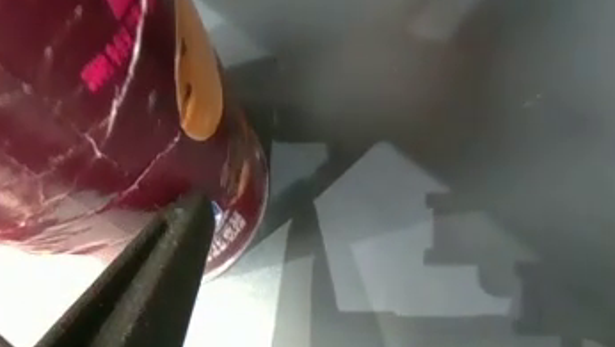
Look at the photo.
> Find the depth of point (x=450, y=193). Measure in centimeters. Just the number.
18.9
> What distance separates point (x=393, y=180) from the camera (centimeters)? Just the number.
19.2
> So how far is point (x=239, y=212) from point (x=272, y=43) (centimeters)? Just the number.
7.2
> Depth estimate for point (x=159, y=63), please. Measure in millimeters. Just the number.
102
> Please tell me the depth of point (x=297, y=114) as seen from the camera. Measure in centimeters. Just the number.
20.2
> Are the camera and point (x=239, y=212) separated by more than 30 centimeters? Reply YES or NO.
NO
